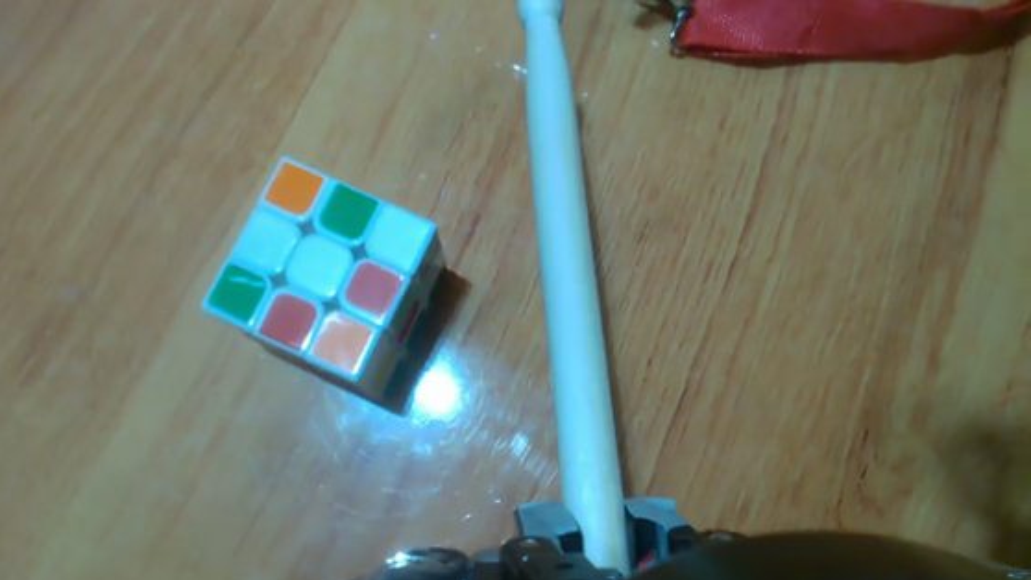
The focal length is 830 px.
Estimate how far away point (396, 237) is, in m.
0.26
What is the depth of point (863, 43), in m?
0.31
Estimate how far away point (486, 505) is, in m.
0.29
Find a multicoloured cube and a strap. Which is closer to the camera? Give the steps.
Multicoloured cube: at (335, 265), depth ≈ 25.5 cm
Strap: at (893, 30), depth ≈ 30.3 cm
Compare the depths: 25.5 < 30.3
Closer to the camera: multicoloured cube
